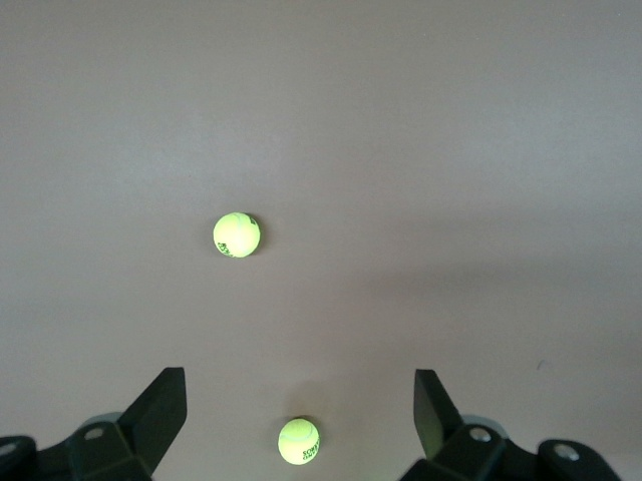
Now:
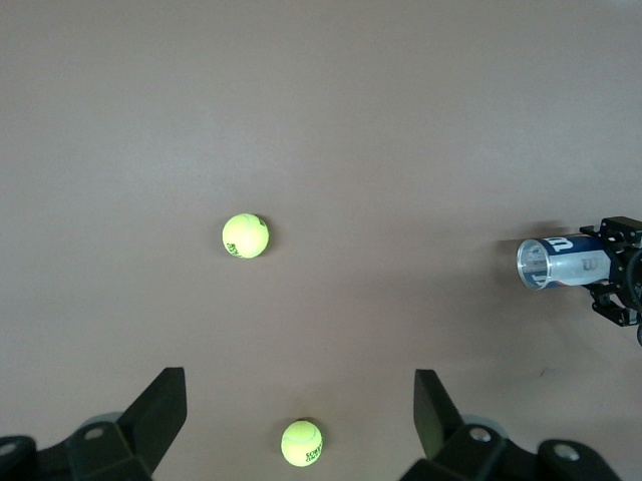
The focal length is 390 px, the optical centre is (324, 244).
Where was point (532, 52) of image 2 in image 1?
[522, 43]
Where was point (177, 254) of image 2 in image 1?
[169, 254]
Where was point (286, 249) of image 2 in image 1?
[278, 247]
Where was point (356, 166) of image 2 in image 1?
[347, 163]
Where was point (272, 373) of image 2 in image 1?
[268, 372]
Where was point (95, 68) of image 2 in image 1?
[82, 69]
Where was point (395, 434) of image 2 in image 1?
[393, 430]
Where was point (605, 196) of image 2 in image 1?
[599, 187]
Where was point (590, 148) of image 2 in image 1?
[583, 139]
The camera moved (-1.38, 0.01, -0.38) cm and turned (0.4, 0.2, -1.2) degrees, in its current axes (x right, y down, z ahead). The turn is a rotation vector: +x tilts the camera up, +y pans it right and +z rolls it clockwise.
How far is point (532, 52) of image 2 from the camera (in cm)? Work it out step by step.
Match in image 1: (522, 43)
Lens distortion: small
Corrected for the turn = (522, 43) rotated by (-0.4, -0.2, 1.2) degrees = (524, 51)
Disparity in x = 524 - 532 = -8 px, too small to triangulate
Estimated depth ≈ 58.1 cm
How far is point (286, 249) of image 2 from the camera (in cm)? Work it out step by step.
Match in image 1: (278, 247)
Lens distortion: small
Corrected for the turn = (278, 247) rotated by (-0.4, -0.2, 1.2) degrees = (277, 249)
Disparity in x = 277 - 286 = -9 px, too small to triangulate
Estimated depth ≈ 62.7 cm
